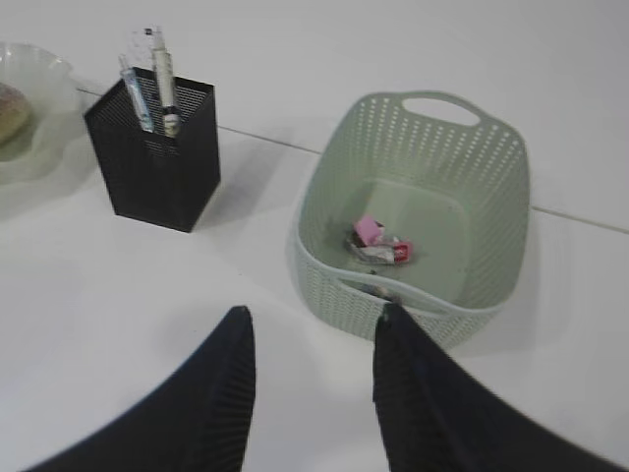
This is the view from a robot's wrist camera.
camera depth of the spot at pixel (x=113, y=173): 39.2 centimeters.
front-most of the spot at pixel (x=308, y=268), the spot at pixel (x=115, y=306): The spot at pixel (x=308, y=268).
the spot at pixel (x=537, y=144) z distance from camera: 54.6 centimeters.
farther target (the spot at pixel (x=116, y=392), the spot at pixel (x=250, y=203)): The spot at pixel (x=250, y=203).
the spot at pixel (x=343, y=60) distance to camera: 63.6 centimeters.
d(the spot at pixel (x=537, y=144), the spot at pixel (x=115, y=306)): 46.3 centimeters.
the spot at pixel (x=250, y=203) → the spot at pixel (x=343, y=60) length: 28.3 centimeters.
